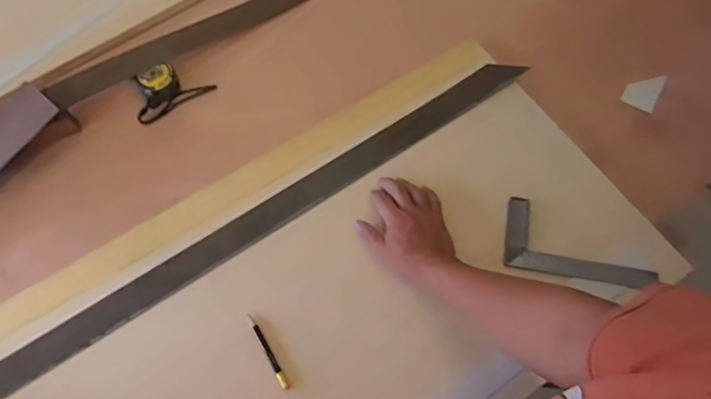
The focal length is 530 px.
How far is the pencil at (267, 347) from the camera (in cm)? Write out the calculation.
Edges: (249, 314), (286, 389)
Physical size across the line of sight ≈ 10.6 cm
Size in the image = √((286 - 249)² + (389 - 314)²) = 84 px
Depth = focal length × physical size / size in the image = 530 × 10.6 / 84 = 66.9 cm
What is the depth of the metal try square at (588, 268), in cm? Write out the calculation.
Edges: (504, 246), (658, 273)
Physical size across the line of sight ≈ 20.9 cm
Size in the image = √((658 - 504)² + (273 - 246)²) = 156 px
Depth = focal length × physical size / size in the image = 530 × 20.9 / 156 = 71.0 cm
